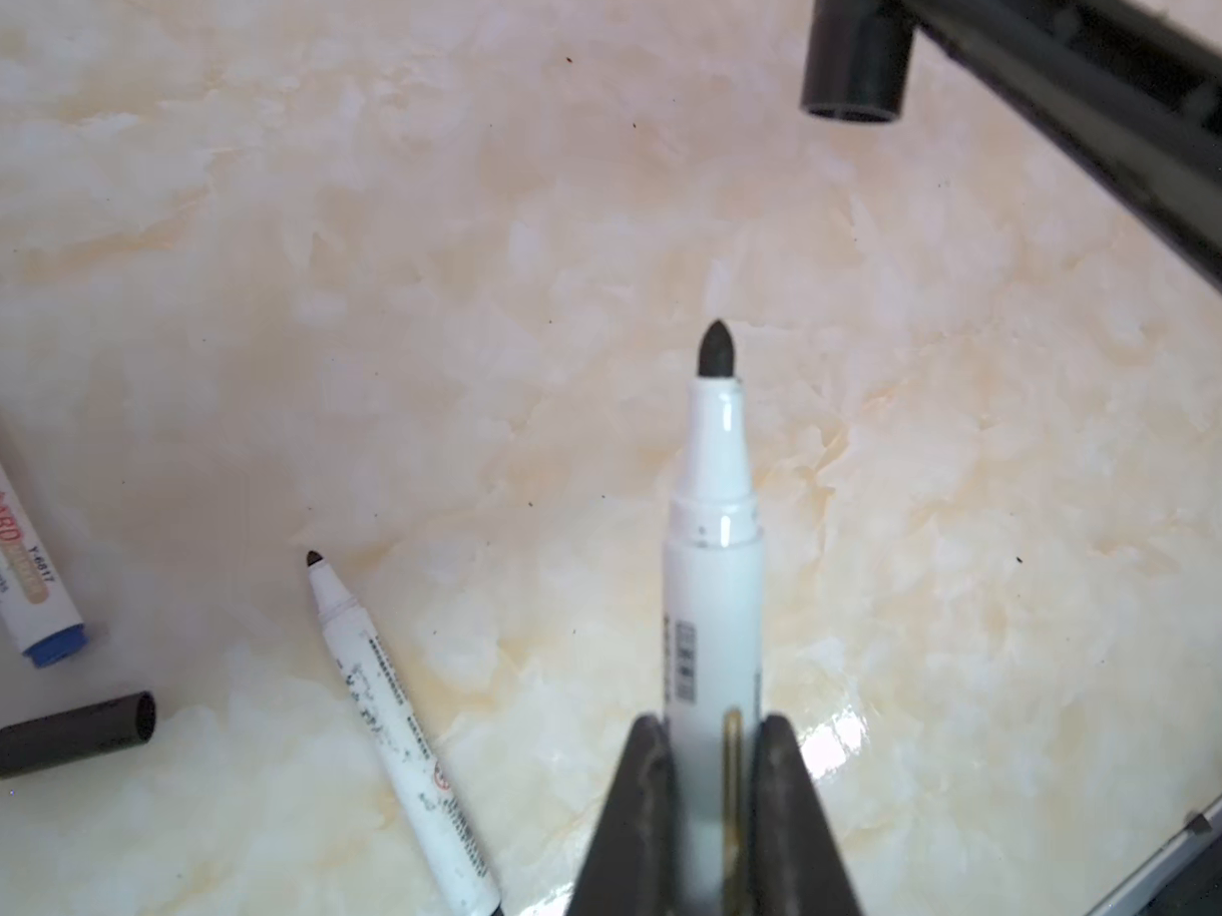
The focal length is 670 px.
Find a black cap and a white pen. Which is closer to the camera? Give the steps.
Black cap: at (100, 729), depth ≈ 19.2 cm
White pen: at (715, 540), depth ≈ 8.0 cm
Depths: 8.0 < 19.2
Answer: white pen
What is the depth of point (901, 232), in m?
0.33
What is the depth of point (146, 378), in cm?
22.5
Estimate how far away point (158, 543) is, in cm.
21.6
